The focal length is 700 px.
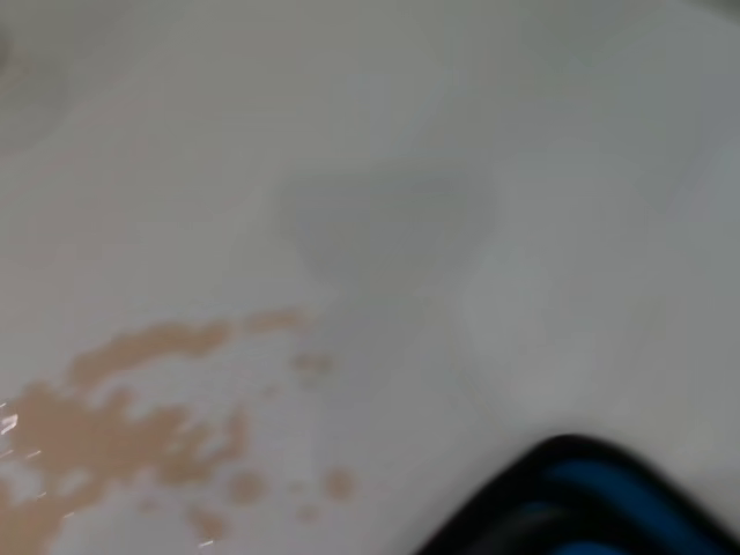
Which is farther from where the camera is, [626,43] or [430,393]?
[626,43]

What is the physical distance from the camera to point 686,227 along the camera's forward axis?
32.0 cm

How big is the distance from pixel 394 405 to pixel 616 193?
0.476 ft

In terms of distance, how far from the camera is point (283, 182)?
33.7 cm

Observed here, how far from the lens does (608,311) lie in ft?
0.99

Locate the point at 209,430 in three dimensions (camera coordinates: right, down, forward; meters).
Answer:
(-0.068, 0.062, 0.285)

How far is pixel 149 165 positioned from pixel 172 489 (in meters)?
0.16

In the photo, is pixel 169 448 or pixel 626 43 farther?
pixel 626 43

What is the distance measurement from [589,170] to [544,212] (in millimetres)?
33

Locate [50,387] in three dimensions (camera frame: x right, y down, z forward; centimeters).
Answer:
(-13.6, 4.5, 29.4)

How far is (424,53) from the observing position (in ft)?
1.22

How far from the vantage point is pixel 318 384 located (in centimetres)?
29.5

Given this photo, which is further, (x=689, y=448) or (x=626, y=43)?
(x=626, y=43)

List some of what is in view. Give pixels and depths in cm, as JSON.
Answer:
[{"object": "bare tabletop", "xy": [383, 150], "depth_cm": 34.4}]

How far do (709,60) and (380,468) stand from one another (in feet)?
0.92

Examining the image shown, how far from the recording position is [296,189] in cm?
33.5

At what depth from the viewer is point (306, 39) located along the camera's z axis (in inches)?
14.96

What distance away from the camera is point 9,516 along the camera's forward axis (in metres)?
0.27
